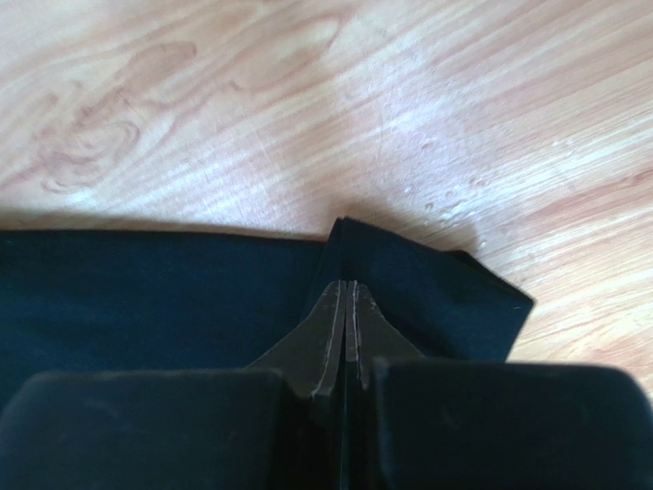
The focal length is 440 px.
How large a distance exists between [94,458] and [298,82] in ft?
0.497

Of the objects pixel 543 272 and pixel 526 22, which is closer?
pixel 526 22

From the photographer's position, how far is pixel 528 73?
0.162 metres

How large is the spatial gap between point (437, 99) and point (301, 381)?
130 millimetres

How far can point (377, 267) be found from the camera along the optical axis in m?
0.193

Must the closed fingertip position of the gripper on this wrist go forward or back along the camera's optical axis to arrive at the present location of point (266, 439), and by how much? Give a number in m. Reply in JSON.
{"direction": "back", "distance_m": 0.113}

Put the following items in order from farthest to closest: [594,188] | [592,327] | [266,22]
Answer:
[592,327]
[594,188]
[266,22]

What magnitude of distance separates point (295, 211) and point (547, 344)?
0.469 ft

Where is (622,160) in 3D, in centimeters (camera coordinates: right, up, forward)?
(12.4, 3.5, 17.6)

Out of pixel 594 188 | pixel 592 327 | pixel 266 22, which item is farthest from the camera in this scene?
pixel 592 327

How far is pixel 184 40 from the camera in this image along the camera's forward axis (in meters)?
0.156

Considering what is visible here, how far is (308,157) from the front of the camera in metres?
0.174

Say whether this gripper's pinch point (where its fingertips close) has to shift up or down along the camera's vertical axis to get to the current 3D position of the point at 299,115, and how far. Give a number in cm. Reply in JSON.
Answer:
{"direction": "up", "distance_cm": 6.6}

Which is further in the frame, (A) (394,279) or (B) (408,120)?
(A) (394,279)

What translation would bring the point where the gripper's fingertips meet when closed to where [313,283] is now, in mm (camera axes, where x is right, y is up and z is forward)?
(-12, -1, 49)

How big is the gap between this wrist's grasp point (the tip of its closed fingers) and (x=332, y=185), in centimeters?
5.1

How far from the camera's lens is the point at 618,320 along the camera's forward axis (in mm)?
210

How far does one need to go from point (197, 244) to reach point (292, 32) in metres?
0.093

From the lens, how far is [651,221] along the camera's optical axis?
0.617ft

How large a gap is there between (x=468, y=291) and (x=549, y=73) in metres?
0.095

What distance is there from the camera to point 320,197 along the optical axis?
0.181 meters

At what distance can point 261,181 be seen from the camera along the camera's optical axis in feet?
0.585

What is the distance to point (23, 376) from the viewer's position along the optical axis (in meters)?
0.217

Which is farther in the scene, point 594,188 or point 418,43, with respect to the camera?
point 594,188

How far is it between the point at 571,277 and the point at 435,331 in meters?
0.068

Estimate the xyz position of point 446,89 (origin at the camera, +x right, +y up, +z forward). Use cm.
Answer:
(4.6, 5.9, 16.4)

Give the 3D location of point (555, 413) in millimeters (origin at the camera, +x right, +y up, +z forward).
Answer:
(17, -12, 31)
